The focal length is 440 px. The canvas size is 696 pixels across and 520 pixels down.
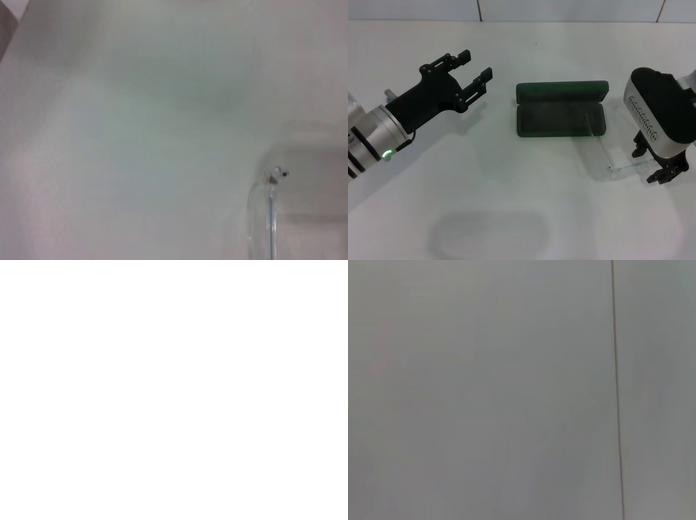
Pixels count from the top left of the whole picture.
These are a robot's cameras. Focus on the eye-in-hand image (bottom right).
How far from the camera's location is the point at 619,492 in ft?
1.982

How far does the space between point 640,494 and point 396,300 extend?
1.442ft

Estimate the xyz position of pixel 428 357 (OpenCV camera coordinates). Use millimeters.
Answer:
(-87, -31, 412)

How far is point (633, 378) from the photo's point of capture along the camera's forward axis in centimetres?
62.8

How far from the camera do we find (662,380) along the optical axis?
26.73 inches

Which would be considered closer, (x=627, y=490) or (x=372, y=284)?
(x=372, y=284)

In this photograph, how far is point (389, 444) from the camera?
1.267ft

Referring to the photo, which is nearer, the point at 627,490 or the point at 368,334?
the point at 368,334

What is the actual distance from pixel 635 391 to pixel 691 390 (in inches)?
6.37

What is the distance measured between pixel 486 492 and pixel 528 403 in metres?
0.110

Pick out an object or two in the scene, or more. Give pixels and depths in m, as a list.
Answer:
- plain white panelled wall (487, 390): 0.457 m

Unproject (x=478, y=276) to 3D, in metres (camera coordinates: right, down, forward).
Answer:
(-0.044, -0.116, 0.451)

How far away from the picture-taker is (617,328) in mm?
604

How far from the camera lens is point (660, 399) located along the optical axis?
67.7 cm

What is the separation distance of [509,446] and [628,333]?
261 mm

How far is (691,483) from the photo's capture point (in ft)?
2.419

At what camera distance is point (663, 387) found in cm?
68.0

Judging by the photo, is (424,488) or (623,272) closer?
(424,488)
